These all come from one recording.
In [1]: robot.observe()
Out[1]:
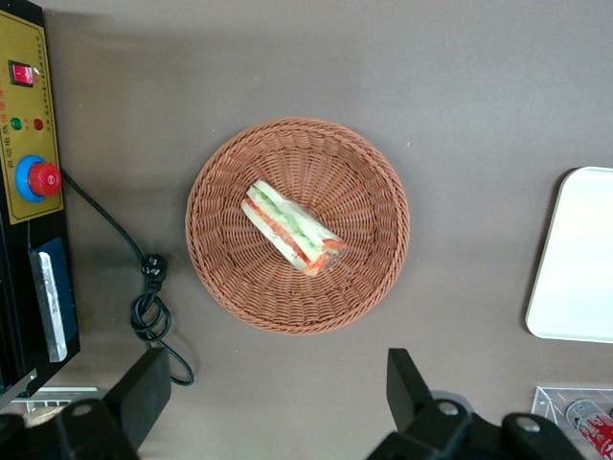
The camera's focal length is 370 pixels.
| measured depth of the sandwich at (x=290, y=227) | 44.0 centimetres |
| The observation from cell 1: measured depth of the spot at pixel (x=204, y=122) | 50.3 centimetres |
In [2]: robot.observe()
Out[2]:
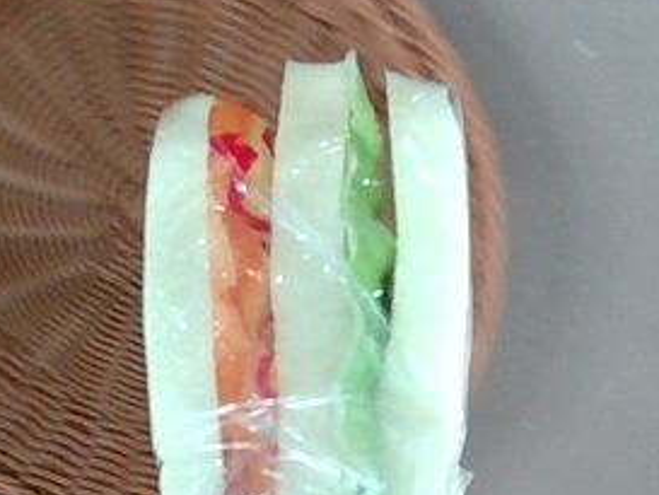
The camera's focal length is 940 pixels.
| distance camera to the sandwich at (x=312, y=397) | 12.3 centimetres |
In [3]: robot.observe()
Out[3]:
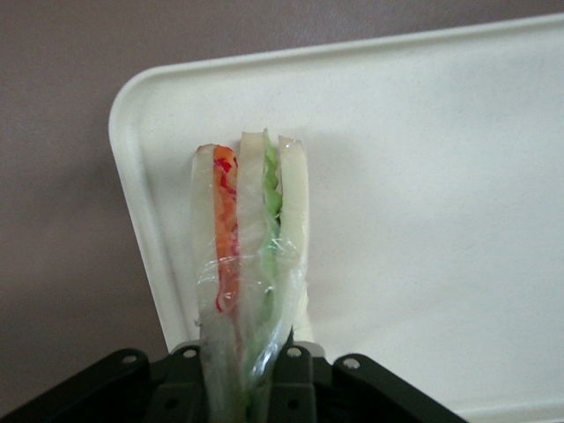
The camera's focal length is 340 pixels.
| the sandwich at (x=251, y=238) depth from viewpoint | 12.8 centimetres |
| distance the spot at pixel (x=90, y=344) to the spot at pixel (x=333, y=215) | 18.5 centimetres |
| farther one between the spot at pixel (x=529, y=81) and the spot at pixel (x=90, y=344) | the spot at pixel (x=90, y=344) |
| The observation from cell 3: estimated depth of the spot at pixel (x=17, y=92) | 18.1 centimetres |
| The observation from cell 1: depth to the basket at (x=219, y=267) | 52.3 centimetres |
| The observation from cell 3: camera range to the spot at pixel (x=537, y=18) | 17.6 centimetres |
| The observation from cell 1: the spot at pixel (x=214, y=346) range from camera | 59.3 centimetres |
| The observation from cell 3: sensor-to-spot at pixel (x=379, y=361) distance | 23.9 centimetres |
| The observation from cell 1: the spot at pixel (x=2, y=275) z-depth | 41.7 centimetres |
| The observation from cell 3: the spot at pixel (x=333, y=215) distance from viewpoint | 20.5 centimetres |
